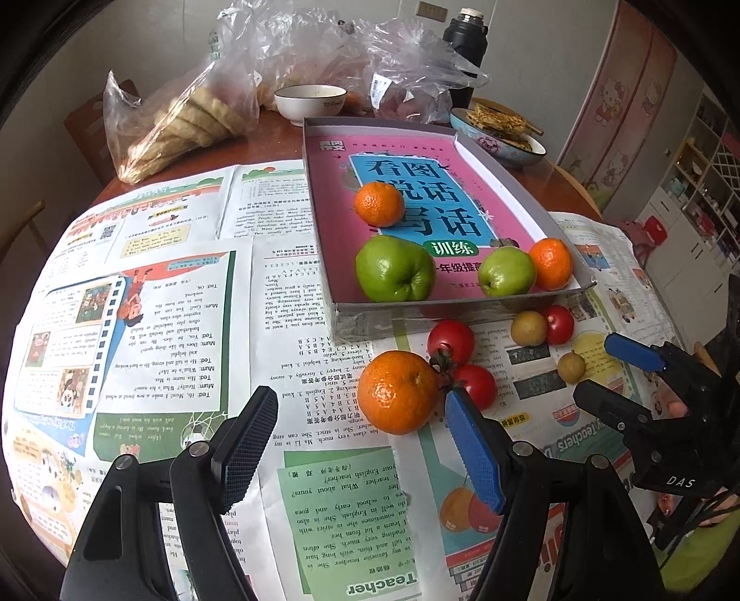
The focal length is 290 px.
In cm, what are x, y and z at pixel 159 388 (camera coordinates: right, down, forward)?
(-12.6, 4.4, 13.8)

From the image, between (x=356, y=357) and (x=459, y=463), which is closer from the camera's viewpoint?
(x=459, y=463)

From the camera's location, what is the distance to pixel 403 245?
0.483 feet

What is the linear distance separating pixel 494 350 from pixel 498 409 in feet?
0.141

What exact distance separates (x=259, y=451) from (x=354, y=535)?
0.073m

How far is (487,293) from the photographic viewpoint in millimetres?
180

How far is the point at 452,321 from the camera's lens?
0.164 meters

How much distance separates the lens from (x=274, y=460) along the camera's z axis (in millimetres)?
129

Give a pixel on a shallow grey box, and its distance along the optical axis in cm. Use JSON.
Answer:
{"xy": [443, 311], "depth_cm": 15.7}

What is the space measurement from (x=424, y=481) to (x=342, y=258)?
6.03 inches

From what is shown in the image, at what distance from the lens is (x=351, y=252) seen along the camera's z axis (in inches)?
8.01

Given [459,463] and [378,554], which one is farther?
[459,463]

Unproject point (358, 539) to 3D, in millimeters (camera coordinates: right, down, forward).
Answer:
(-3, 112, 111)

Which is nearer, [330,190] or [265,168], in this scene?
[330,190]

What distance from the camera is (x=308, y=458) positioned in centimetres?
13.2

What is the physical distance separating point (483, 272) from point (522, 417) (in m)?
0.099

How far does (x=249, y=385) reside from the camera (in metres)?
0.150

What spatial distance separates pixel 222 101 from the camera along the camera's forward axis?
10.82 inches
